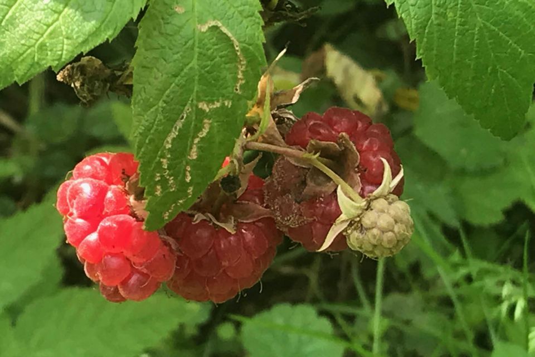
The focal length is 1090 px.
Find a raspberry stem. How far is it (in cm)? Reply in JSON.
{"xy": [308, 159], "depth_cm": 15.3}
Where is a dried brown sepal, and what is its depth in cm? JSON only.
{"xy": [96, 79], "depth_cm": 15.9}
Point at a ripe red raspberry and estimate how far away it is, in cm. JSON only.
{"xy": [112, 230], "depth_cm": 15.2}
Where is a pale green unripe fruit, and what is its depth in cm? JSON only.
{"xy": [381, 228], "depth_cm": 14.7}
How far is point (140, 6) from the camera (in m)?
0.15
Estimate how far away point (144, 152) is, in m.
0.14
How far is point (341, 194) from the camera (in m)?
0.15
